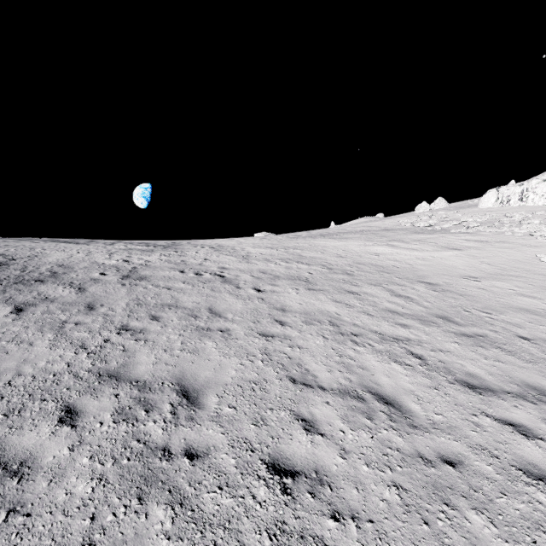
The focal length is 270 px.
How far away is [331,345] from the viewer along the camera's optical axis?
25.5ft

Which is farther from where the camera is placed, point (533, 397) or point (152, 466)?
point (533, 397)

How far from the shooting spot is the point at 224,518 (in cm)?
338

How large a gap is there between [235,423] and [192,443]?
30.4 inches

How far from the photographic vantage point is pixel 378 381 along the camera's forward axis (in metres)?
6.37

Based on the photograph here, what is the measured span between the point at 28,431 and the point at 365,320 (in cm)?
895

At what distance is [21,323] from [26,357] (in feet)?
7.12

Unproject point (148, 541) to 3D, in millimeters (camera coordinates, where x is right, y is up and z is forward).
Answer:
(-1399, -3023, 3076)

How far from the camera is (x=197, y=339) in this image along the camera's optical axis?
299 inches

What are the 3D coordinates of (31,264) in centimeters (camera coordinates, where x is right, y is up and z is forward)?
(-1322, 49, 1498)

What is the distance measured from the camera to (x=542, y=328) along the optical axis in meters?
9.38

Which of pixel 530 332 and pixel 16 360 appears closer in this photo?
pixel 16 360

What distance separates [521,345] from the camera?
8289 mm

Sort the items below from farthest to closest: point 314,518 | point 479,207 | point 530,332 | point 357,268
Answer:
point 479,207, point 357,268, point 530,332, point 314,518

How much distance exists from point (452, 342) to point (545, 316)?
5.19 metres

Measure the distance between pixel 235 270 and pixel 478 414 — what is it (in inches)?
482

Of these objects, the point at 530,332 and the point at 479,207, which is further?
the point at 479,207

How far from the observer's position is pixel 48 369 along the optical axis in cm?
578

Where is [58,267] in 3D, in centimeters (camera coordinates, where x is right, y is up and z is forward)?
(-1137, 29, 1446)

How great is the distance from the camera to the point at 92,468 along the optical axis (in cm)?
382

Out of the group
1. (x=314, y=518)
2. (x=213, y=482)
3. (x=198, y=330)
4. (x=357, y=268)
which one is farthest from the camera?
(x=357, y=268)

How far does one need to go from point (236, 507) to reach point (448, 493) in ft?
10.00

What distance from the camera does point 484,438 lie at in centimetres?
499
